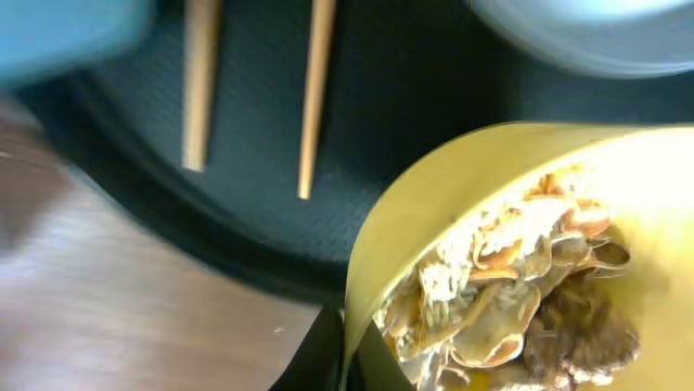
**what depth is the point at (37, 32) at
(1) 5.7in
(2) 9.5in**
1

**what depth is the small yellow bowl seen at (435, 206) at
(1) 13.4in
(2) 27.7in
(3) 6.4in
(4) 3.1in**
4

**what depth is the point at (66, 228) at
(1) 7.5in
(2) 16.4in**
1

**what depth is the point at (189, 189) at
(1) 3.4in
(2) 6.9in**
2

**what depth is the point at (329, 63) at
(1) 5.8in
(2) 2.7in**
1

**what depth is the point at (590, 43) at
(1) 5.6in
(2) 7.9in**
1

